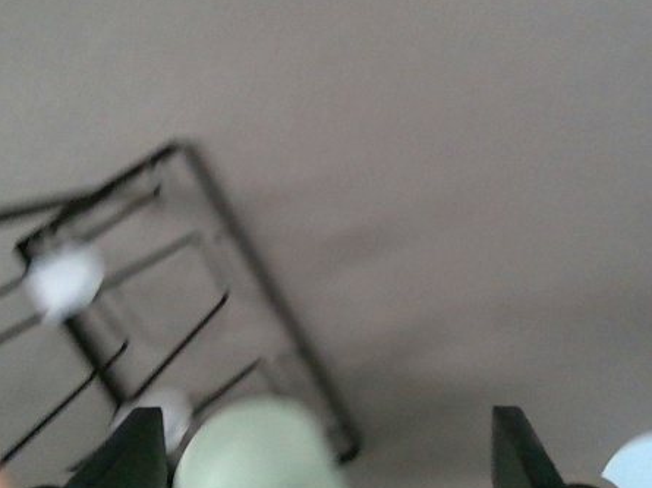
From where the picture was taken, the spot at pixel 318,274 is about 35.5 cm away.
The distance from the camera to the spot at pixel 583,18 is 30.5 cm.
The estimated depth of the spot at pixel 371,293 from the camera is 35.3 cm.
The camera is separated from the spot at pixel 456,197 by 33.4 cm.
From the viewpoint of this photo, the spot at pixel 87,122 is 35.6 cm away.
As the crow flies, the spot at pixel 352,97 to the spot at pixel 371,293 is 12.0 cm.
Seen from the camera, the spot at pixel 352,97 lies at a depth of 33.1 cm.
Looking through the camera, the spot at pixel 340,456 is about 37.5 cm away.
